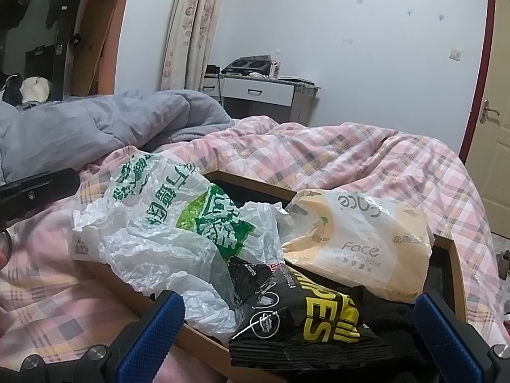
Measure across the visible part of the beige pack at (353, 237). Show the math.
Real size: about 7.8 cm
Opposite edges: (343, 284), (363, 193)
Size in the image = sqrt((363 - 343)^2 + (284 - 193)^2) = 93 px
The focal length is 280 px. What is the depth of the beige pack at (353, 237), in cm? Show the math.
Distance from the camera = focal length * real size / size in the image = 280 * 7.8 / 93 = 23.5 cm
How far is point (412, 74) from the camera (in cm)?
172.9
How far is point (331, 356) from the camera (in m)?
0.104
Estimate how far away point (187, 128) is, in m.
0.533
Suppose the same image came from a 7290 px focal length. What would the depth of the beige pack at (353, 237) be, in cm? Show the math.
Distance from the camera = focal length * real size / size in the image = 7290 * 7.8 / 93 = 611.4 cm
